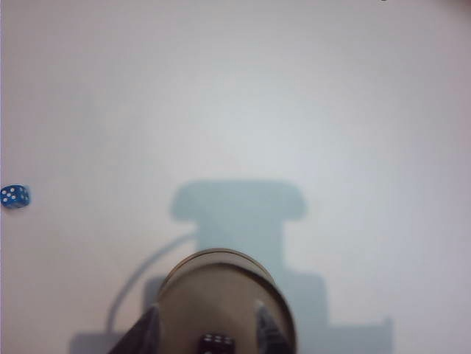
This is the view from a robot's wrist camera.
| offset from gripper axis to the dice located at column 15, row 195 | 129 millimeters left, 35 millimeters down |
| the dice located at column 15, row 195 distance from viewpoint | 203 millimeters |
